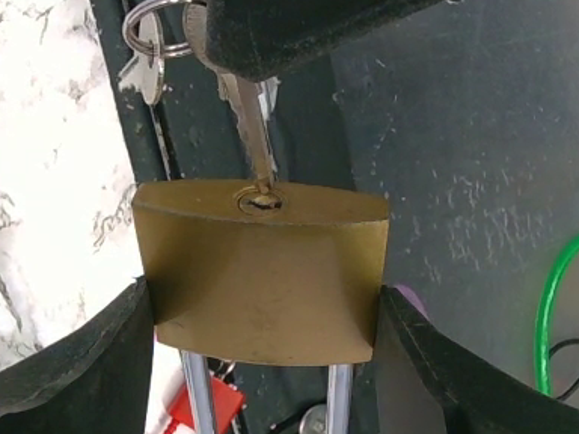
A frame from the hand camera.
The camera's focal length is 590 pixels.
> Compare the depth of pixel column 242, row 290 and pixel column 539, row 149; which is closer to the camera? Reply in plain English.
Pixel column 242, row 290 and pixel column 539, row 149 differ in depth, and the closer of them is pixel column 242, row 290.
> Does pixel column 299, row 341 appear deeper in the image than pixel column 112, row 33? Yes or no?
No
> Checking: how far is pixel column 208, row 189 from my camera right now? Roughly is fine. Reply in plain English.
Pixel column 208, row 189 appears at a camera distance of 13 centimetres.
